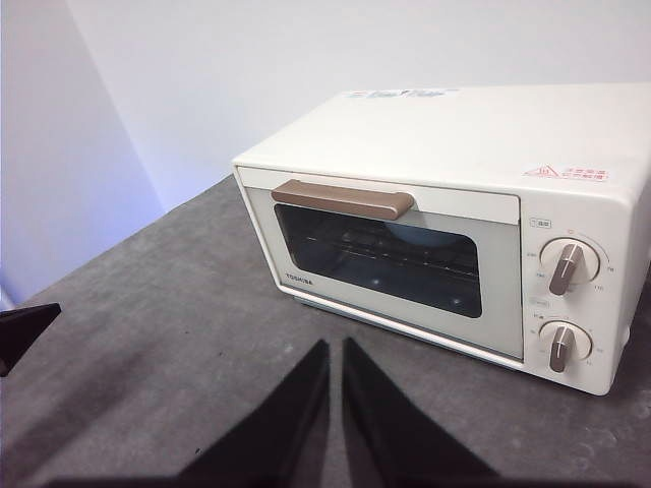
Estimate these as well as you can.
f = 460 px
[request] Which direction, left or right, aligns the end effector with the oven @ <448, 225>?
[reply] Right
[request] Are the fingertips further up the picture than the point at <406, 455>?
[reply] Yes
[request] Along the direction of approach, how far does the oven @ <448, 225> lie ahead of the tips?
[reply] 9.0 inches
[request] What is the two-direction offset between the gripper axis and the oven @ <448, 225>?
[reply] Right 3.4 inches, down 1.7 inches
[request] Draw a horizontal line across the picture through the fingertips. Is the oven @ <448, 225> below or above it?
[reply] Above
